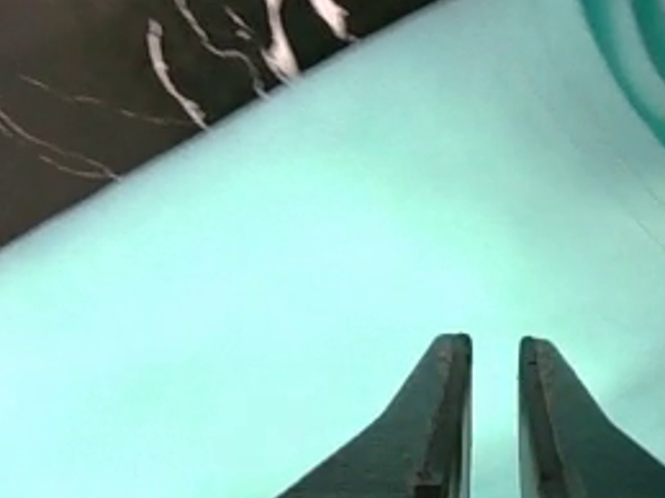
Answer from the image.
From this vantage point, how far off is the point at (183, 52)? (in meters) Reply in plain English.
Looking through the camera, the point at (183, 52) is about 0.211 meters away.
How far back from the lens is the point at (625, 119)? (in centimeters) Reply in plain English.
Seen from the camera, the point at (625, 119) lies at a depth of 16.9 centimeters.
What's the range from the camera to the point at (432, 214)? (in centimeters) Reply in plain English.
Relative to the camera, the point at (432, 214) sits at a depth of 19.6 centimeters.
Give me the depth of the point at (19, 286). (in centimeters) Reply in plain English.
The depth of the point at (19, 286) is 25.8 centimeters.
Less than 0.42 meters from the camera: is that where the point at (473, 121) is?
Yes.
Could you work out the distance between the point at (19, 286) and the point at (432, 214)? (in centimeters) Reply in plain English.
distance from the point at (19, 286) to the point at (432, 214) is roughly 11.3 centimeters
